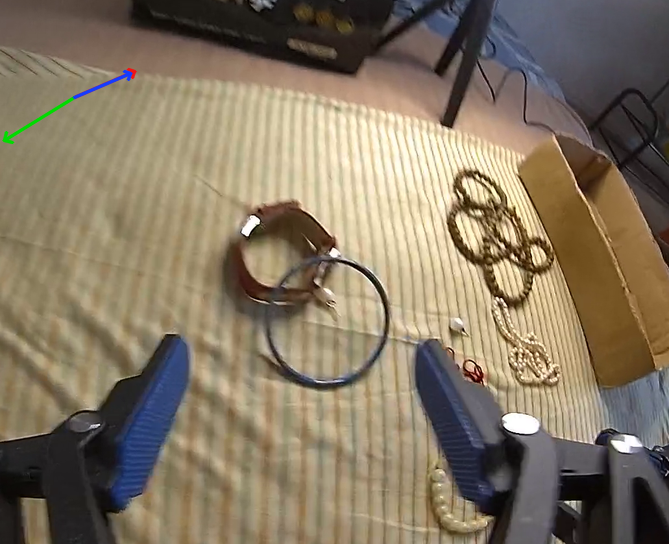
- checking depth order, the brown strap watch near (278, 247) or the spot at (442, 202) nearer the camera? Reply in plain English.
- The brown strap watch near (278, 247) is nearer the lens.
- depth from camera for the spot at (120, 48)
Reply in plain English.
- Its depth is about 0.257 m.
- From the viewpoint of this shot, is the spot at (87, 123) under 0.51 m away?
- Yes.
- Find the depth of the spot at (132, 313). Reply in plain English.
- Somewhere near 0.180 m.
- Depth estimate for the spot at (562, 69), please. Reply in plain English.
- About 1.681 m.
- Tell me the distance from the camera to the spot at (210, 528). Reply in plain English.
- It's roughly 0.152 m from the lens.
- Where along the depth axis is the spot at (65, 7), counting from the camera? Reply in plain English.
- It's about 0.251 m away.
